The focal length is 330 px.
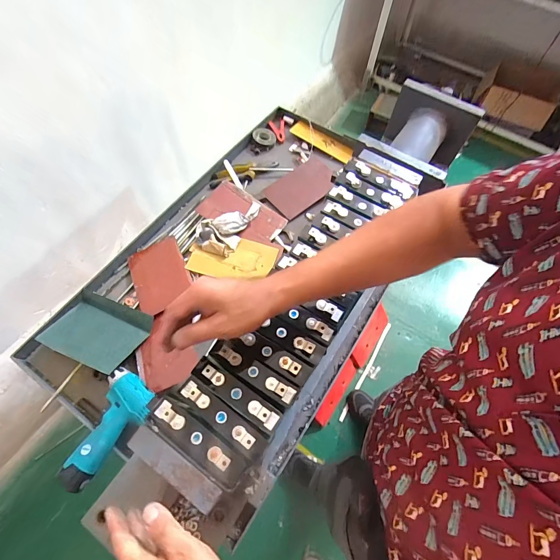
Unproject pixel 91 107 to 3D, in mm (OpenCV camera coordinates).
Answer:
(-575, -528, 994)

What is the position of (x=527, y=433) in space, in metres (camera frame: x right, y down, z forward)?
(0.136, 0.084, 0.179)

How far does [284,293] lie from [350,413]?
115.2 cm

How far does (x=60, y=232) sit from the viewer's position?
109.8 cm

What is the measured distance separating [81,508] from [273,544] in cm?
81.5

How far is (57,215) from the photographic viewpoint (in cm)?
106.4

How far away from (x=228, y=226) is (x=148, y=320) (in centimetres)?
29.8

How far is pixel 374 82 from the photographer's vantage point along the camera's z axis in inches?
94.48

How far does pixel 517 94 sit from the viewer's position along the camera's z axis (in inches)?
82.61

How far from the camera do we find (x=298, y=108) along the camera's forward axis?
6.981ft

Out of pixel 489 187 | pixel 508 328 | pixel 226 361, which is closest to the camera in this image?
pixel 508 328

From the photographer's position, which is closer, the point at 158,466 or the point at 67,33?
the point at 158,466

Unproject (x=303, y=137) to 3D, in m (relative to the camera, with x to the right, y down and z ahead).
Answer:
(0.077, -0.466, 1.067)

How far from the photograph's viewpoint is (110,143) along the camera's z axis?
1116mm

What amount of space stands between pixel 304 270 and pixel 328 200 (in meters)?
0.257

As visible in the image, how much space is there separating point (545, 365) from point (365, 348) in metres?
1.335

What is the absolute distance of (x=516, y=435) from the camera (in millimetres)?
186

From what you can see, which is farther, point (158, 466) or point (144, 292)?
point (144, 292)

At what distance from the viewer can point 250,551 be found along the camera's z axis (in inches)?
44.47

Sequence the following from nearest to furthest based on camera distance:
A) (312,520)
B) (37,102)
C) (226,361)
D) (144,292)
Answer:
(226,361) → (144,292) → (37,102) → (312,520)

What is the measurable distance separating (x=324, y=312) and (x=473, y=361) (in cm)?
25.0

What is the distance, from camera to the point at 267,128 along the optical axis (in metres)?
1.056

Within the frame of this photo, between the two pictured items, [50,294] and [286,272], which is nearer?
[286,272]
